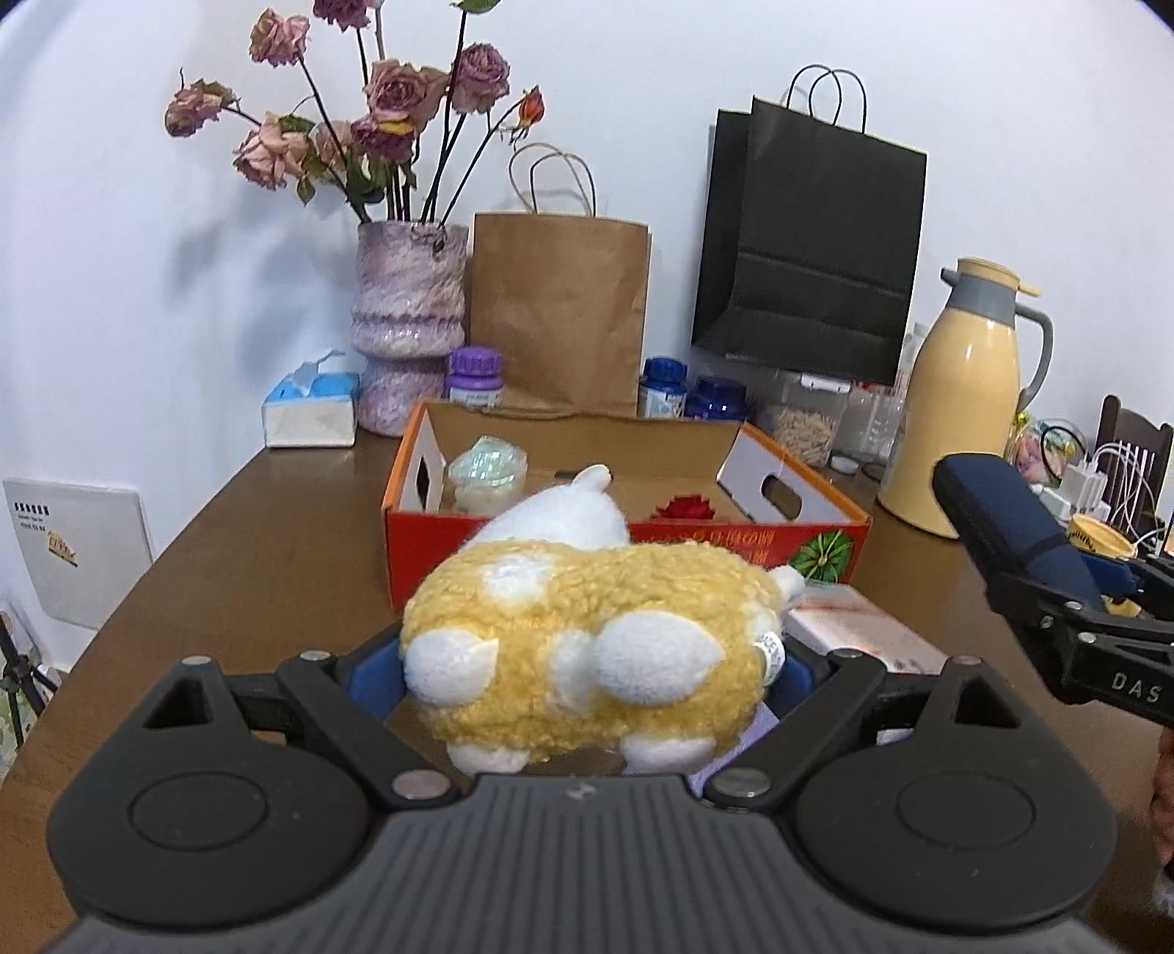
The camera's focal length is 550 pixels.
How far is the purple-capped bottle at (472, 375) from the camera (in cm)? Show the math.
True span: about 5.8 cm
Opposite edges: (447, 374), (501, 377)
Apparent span = sqrt((501 - 447)^2 + (377 - 374)^2) = 54 px
Distance from the camera = focal length * true span / apparent span = 550 * 5.8 / 54 = 59.1 cm
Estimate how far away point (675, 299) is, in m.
0.671
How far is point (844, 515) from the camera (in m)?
0.380
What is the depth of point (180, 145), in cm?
48.2
